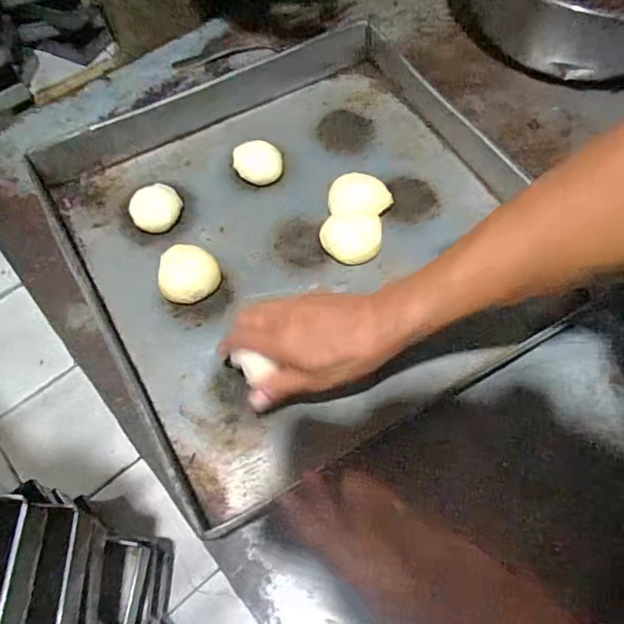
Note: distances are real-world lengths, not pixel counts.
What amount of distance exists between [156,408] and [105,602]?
1.442 feet

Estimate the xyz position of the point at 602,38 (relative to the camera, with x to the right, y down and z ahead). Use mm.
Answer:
(347, -326, 638)

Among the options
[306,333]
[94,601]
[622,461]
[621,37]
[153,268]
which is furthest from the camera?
[94,601]

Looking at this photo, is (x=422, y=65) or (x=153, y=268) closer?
(x=153, y=268)

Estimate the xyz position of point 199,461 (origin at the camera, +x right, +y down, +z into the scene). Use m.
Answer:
(-0.099, 0.132, 0.473)

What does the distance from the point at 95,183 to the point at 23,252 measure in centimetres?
11.6

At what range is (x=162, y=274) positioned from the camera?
541 millimetres

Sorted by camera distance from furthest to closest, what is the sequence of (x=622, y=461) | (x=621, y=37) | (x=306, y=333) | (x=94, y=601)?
(x=94, y=601)
(x=621, y=37)
(x=622, y=461)
(x=306, y=333)

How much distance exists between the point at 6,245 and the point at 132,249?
0.414 ft

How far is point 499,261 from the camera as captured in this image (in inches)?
13.92

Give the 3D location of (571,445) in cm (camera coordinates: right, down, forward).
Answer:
(23.8, 12.2, 49.0)

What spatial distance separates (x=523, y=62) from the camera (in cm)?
68.6

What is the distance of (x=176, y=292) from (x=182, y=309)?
2.0 cm

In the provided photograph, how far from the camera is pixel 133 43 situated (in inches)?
33.12

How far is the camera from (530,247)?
0.34 metres

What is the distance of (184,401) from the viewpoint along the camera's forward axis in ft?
1.63

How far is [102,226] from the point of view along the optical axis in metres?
0.59

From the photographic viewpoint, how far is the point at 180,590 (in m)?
1.04

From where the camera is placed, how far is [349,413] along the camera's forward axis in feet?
1.65

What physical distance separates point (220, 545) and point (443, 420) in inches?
9.03

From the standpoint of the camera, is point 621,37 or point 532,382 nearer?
point 532,382

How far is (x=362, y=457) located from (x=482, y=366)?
5.81 inches

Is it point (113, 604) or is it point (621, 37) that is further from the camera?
point (113, 604)
